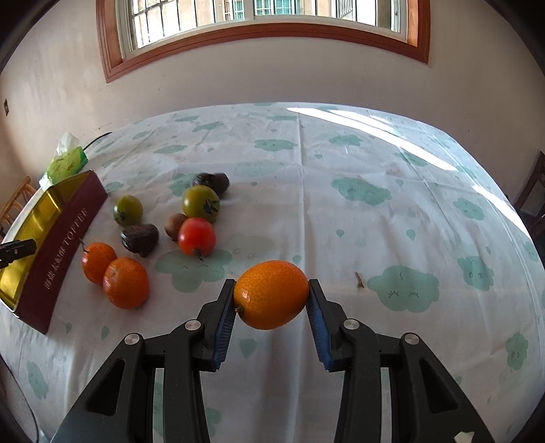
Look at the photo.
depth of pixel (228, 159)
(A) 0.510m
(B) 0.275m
(B) 0.275m
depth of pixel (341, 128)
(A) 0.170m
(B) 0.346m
(B) 0.346m
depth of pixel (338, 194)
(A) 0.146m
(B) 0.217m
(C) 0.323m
(B) 0.217m
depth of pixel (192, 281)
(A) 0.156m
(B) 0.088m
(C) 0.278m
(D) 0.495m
(A) 0.156m
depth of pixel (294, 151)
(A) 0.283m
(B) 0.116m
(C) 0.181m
(A) 0.283m
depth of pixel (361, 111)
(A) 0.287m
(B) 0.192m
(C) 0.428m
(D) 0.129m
(C) 0.428m
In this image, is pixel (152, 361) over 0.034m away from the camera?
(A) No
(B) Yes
(B) Yes
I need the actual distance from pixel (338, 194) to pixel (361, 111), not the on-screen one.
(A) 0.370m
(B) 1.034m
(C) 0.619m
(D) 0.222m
(A) 0.370m
